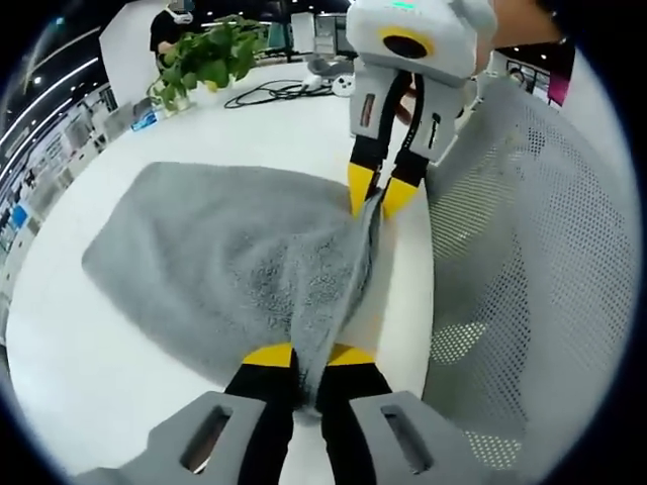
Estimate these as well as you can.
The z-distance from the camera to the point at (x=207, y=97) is 49.0 cm.
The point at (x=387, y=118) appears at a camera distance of 13.5 cm.
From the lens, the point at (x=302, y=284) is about 13.5 cm away.
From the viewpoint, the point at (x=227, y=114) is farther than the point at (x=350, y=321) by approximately 27.3 cm.
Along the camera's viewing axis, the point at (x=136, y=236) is 16.8 cm out.
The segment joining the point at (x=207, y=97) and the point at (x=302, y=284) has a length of 69.5 cm.
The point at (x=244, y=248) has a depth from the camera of 15.9 cm.
